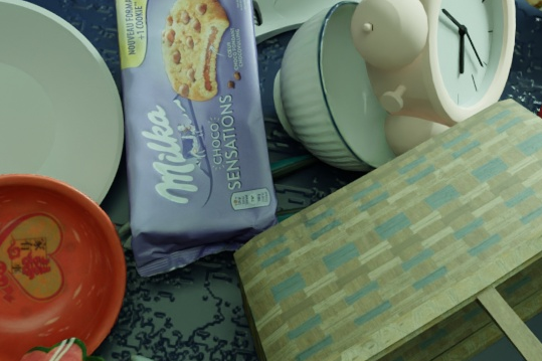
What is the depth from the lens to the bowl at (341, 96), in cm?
64.1
